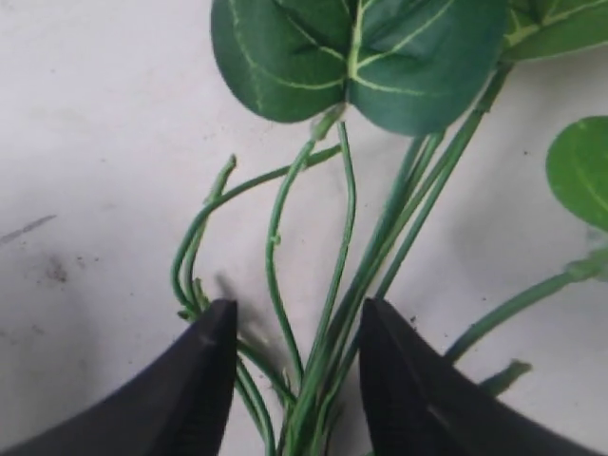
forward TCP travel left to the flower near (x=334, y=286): 2.1 inches
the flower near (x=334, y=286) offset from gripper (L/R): 0.5 inches right
